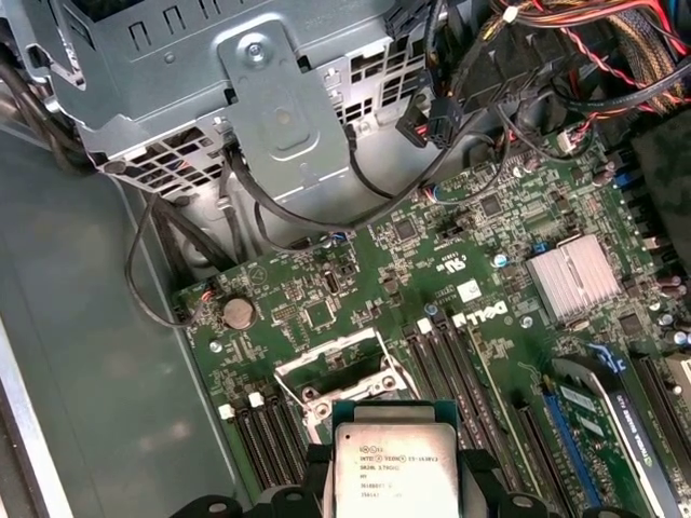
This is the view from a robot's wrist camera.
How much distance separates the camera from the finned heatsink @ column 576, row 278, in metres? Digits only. 0.268
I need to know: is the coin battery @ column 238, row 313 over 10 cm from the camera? Yes
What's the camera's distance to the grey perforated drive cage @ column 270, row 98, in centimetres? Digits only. 20.5
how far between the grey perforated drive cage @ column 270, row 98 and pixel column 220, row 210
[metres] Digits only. 0.119
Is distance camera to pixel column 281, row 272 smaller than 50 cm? Yes
